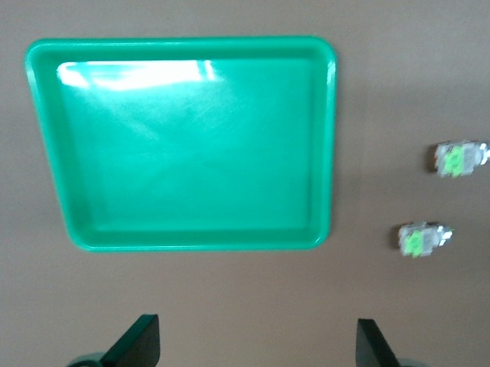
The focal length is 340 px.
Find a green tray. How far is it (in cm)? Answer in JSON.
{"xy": [199, 237], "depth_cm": 44.7}
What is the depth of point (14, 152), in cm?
41.2
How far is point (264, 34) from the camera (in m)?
0.373
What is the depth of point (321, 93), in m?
0.379
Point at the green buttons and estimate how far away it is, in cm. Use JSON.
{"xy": [417, 238], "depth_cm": 44.0}
